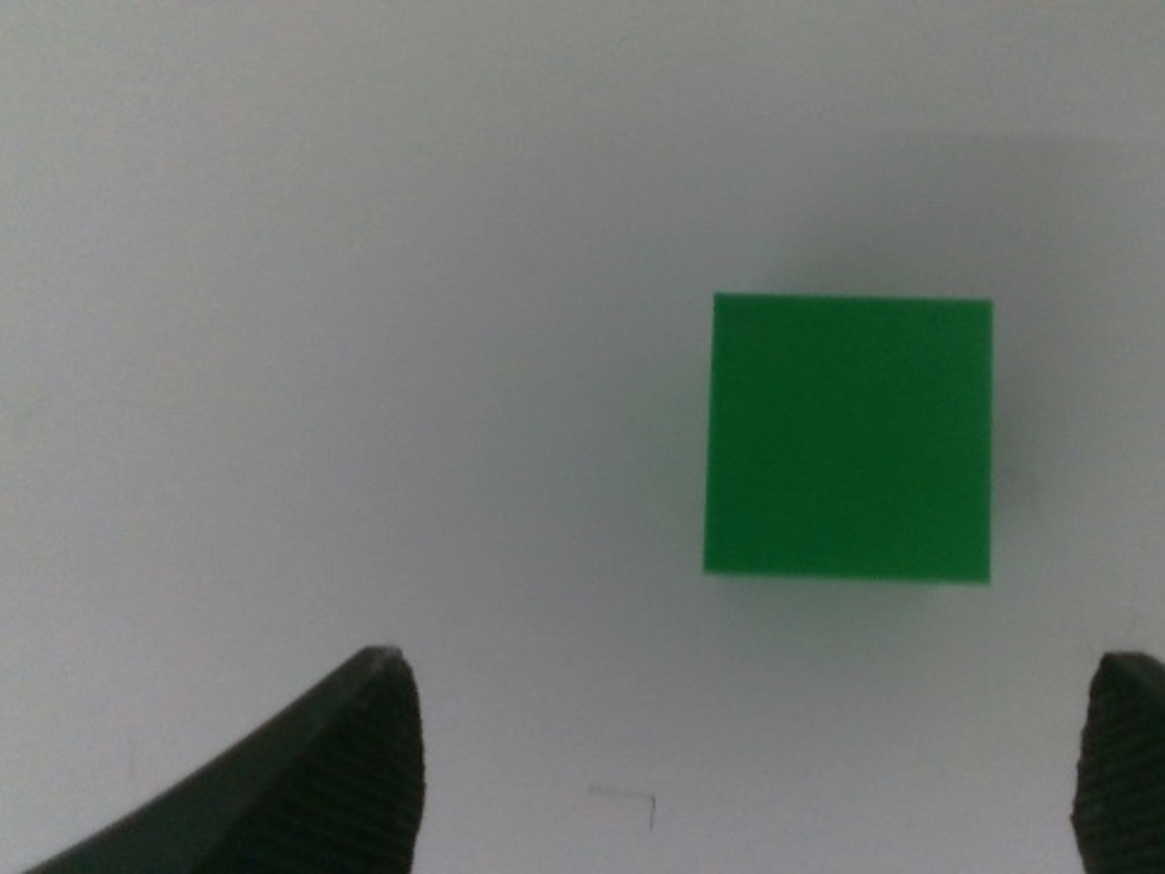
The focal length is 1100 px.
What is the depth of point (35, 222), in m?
0.252
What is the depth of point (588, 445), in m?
0.243
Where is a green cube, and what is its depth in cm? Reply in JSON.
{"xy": [850, 435], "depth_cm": 18.7}
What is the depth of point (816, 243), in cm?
24.4
